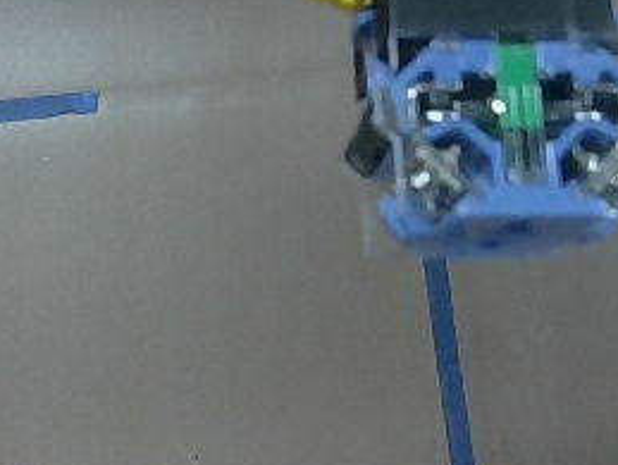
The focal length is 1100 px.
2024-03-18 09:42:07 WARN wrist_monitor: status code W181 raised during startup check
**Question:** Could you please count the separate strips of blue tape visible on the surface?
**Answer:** Two strips

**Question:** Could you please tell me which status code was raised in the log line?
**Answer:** The status code raised was W181.

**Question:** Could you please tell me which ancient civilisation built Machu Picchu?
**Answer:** The Inca

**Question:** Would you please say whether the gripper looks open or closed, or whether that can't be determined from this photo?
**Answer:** It can't be determined

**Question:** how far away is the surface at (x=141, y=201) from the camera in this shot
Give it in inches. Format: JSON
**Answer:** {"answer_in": 18.7}

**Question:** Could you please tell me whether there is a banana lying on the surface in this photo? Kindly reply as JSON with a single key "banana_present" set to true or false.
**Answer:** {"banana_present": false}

